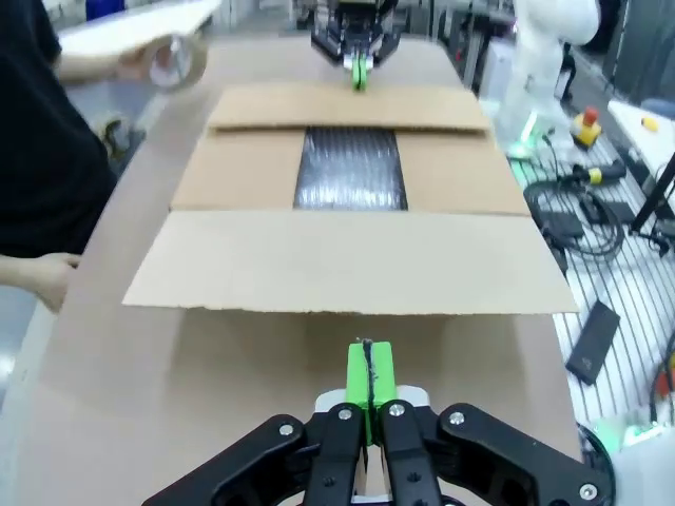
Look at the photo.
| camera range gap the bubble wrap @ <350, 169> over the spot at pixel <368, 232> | 6.8 cm |
